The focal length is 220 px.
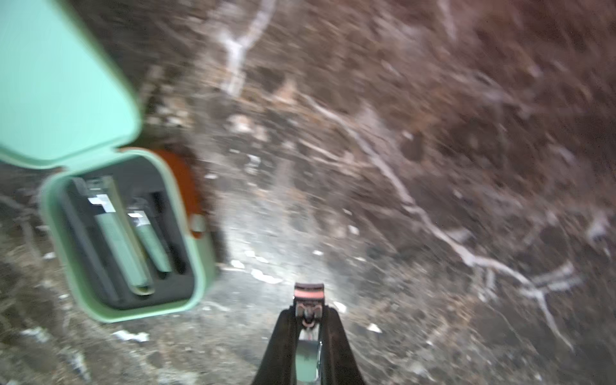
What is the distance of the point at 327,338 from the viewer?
75mm

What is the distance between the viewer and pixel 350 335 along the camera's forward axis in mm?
158

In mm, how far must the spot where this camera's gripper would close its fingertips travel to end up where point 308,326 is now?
7

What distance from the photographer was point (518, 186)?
129 millimetres

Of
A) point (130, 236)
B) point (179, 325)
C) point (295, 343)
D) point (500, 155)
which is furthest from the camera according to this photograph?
point (179, 325)

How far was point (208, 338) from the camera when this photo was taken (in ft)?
0.57

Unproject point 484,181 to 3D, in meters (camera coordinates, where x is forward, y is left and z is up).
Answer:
(0.131, -0.109, 0.009)

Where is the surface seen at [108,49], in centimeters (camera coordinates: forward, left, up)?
(14.8, 13.5, 9.5)

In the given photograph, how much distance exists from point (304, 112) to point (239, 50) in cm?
5.5

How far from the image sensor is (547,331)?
0.14 meters

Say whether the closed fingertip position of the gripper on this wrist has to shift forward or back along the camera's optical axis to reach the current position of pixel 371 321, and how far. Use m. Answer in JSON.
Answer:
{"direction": "forward", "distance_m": 0.059}

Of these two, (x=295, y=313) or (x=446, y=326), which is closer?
(x=295, y=313)

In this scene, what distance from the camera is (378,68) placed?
5.07 inches

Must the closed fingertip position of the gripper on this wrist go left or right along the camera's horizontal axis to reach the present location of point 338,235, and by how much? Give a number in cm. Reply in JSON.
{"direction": "right", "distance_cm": 2.2}

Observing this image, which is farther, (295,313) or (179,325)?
(179,325)

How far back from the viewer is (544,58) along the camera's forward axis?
0.12 metres

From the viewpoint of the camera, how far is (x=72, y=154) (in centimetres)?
14.1

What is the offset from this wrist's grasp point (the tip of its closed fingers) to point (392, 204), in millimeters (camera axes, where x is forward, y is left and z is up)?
(45, -56, 46)

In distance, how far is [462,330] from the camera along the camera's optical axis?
0.15 meters

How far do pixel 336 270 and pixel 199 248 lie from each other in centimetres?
9.5

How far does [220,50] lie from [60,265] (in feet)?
0.70

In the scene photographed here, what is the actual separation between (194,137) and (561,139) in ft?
0.73

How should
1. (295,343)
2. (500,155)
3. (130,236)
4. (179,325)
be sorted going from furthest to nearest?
(179,325), (130,236), (500,155), (295,343)

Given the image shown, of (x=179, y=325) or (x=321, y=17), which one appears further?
(x=179, y=325)

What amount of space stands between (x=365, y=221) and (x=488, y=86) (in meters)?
0.10

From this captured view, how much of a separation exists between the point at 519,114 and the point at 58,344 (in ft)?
1.29

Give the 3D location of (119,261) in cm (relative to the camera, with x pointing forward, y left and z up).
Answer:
(15.7, 13.5, -4.4)
